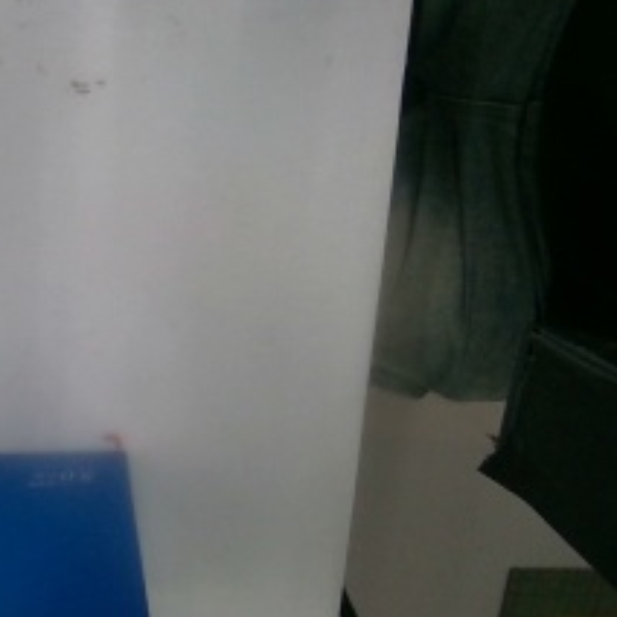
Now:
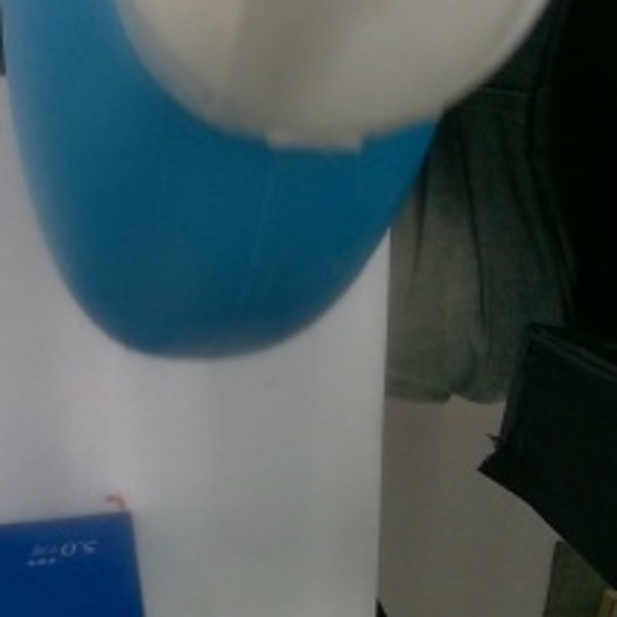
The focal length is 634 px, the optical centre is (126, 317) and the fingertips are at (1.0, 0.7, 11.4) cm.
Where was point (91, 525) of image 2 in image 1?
[90, 460]
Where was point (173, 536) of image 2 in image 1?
[163, 481]
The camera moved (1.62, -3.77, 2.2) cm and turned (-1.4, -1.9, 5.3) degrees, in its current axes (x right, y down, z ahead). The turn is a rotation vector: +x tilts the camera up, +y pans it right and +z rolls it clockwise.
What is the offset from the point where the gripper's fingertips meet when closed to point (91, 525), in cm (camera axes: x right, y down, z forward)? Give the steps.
In image 1: (90, 460)
Lens distortion: small
With the camera's turn undone = (90, 460) rotated by (1.4, 1.9, -5.3) degrees = (124, 445)
Disparity in y = 445 - 525 = -80 px
Pixels from centre = 445 - 317 = 128 px
Depth = (focal length * move down - pixels from centre * move ahead) / disparity = (634 * (-3.77) - 128 * 2.2) / (-80) = (-2390.18 - 281.6) / (-80) = -2671.78 / (-80) = 33.4 cm
Right of the camera = (x - centre x) * depth / focal length = (91 - 126) * 33.4 / 634 = -1.8 cm
Down from the camera = (y - centre y) * depth / focal length = (525 - 317) * 33.4 / 634 = 11.0 cm
From the fingertips = (right, down, depth) - fingertips = (-1.8, 11.0, 33.4) - (1.0, 0.7, 11.4) = (-2.8, 10.3, 22.0) cm
If I closed now, would that point be between the fingertips? no
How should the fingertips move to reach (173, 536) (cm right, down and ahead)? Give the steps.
In image 1: (163, 481)
Lens distortion: small
With the camera's turn undone = (163, 481) rotated by (1.4, 1.9, -5.3) degrees = (198, 460)
Disparity in y = 460 - 536 = -76 px
Pixels from centre = 460 - 317 = 143 px
Depth = (focal length * move down - pixels from centre * move ahead) / disparity = (634 * (-3.77) - 143 * 2.2) / (-76) = (-2390.18 - 314.6) / (-76) = -2704.78 / (-76) = 35.6 cm
Right of the camera = (x - centre x) * depth / focal length = (173 - 126) * 35.6 / 634 = 2.6 cm
Down from the camera = (y - centre y) * depth / focal length = (536 - 317) * 35.6 / 634 = 12.3 cm
From the fingertips = (right, down, depth) - fingertips = (2.6, 12.3, 35.6) - (1.0, 0.7, 11.4) = (1.6, 11.6, 24.2) cm
If I closed now, would that point be between the fingertips? no
